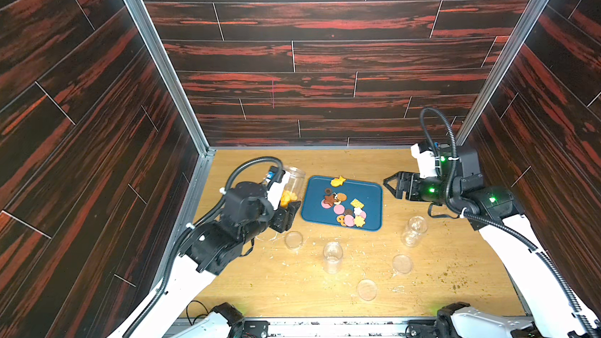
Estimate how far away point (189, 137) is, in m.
1.15
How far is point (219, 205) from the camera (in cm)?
49.6
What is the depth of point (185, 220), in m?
1.02
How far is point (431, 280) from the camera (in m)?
0.85
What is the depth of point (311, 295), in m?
0.83
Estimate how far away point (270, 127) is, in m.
1.17
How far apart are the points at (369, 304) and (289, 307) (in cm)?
24.5
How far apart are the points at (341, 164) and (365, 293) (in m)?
0.54
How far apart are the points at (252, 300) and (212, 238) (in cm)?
45.6
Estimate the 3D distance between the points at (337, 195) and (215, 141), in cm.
63.5
